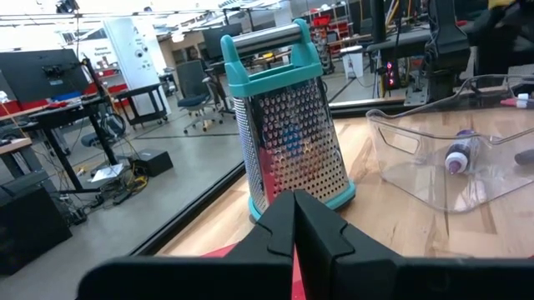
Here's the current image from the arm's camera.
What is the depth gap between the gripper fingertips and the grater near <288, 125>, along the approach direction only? 220 millimetres.
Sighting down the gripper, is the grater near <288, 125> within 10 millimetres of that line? Nope.
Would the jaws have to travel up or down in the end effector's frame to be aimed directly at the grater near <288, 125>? Down.
